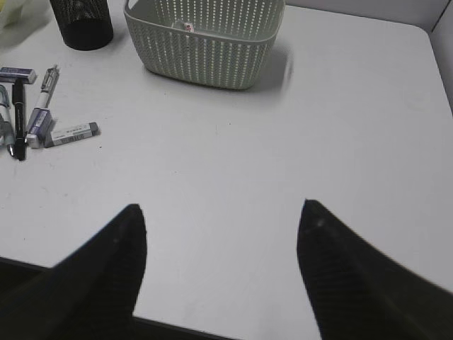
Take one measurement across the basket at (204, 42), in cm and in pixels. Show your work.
Actual span ≈ 18.8 cm
Edges: (134, 45), (272, 45)
Span in the image = 272 − 134 = 138 px
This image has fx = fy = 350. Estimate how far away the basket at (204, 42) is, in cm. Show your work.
Depth = focal length × actual span ÷ span in the image = 350 × 18.8 ÷ 138 = 47.7 cm
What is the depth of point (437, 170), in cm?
44.0
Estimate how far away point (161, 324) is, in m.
0.318
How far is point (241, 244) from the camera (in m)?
0.364
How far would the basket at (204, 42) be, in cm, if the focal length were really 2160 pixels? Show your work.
Depth = focal length × actual span ÷ span in the image = 2160 × 18.8 ÷ 138 = 294.3 cm
